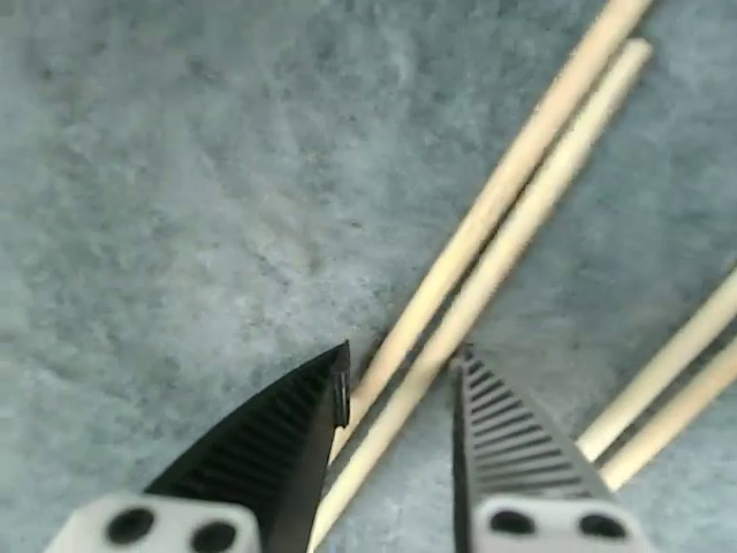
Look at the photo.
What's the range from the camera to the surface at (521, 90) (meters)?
That's 0.088 m.
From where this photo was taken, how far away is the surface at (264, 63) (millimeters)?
The surface at (264, 63) sits about 88 mm away.
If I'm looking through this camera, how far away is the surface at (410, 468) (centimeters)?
12.8 cm from the camera.
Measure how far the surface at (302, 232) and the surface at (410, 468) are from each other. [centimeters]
Looks like 6.6 cm.
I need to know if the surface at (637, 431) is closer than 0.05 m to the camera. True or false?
False.
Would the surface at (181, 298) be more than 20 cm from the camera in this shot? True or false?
False.
